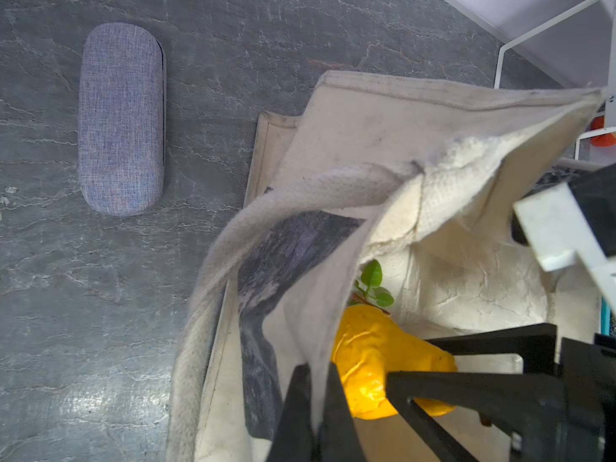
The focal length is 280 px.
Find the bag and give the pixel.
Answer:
[382, 119]

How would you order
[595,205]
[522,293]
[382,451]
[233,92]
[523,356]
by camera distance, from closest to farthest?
[595,205] < [523,356] < [522,293] < [382,451] < [233,92]

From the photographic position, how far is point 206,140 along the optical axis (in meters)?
0.299

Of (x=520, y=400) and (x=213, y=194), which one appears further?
(x=213, y=194)

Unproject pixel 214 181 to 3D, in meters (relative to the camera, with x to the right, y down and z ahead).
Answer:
(-0.099, -0.050, 0.302)

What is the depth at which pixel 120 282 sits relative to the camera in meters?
0.267

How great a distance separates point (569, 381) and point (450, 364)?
0.064 m

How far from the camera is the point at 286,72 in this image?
1.108 ft

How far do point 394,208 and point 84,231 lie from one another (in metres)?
0.282

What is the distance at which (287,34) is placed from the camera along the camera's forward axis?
1.111 ft

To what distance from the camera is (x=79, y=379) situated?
25.4 centimetres

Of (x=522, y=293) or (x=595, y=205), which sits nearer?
(x=595, y=205)

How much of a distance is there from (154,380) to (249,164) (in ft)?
0.731

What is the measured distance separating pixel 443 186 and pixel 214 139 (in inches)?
10.56

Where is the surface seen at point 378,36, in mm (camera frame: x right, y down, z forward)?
(100, -259, 396)

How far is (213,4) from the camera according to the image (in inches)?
11.94

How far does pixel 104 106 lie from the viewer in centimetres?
23.7

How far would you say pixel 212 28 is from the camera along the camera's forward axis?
303 millimetres
